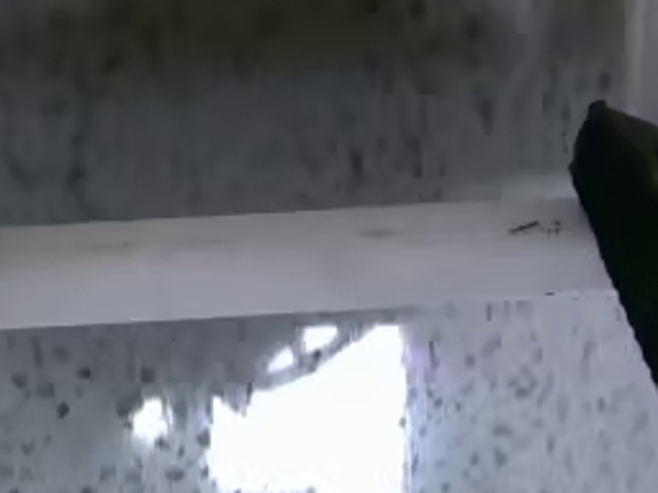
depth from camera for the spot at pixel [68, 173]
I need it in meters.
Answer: 0.146 m
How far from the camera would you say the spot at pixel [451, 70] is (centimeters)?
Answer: 15.3 cm
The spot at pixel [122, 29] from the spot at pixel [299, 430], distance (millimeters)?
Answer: 83 mm
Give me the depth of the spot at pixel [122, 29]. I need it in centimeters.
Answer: 14.2 cm
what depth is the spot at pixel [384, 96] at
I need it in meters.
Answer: 0.152 m
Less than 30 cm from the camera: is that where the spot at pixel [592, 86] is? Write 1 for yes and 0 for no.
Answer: 1
